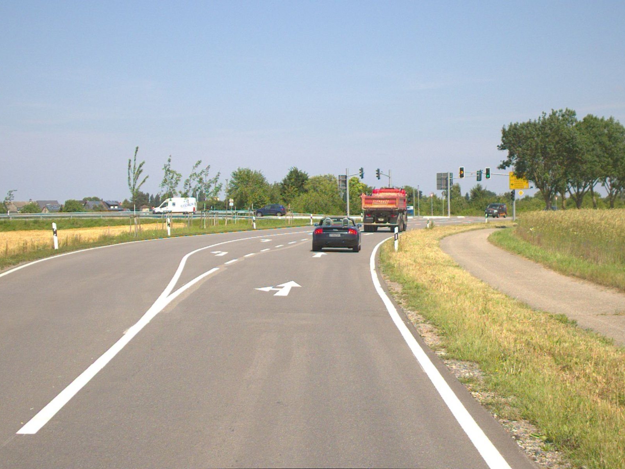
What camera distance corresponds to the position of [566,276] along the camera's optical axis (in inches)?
1293

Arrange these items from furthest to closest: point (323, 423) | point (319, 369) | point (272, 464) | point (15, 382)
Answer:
point (319, 369) > point (15, 382) > point (323, 423) > point (272, 464)

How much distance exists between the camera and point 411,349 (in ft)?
48.2

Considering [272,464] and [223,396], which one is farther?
[223,396]

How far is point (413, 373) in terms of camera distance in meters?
12.4

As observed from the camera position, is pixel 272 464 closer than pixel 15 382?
Yes

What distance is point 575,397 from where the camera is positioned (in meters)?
10.6

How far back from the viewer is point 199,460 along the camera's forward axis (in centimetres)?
803

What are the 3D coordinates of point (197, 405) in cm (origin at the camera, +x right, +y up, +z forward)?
(-88, -130, 1024)

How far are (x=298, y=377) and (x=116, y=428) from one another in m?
3.21

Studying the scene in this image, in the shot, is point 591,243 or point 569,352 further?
point 591,243

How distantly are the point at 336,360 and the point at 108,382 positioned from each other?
2.83 metres

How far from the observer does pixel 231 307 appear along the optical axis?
2071 cm

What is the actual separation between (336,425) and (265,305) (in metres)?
11.5

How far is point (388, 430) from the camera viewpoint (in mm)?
9193

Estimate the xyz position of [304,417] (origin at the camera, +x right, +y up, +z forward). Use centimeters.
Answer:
(-6, -133, 978)

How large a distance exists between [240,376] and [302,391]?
1145 millimetres

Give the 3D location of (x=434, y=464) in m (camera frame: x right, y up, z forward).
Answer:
(0.73, -1.37, 8.05)

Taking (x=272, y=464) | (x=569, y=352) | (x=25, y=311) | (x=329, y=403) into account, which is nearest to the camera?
(x=272, y=464)

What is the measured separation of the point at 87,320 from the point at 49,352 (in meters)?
4.43

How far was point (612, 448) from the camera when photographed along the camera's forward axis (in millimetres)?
8319

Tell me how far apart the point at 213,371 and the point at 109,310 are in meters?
7.20

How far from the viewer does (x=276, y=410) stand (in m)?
10.0
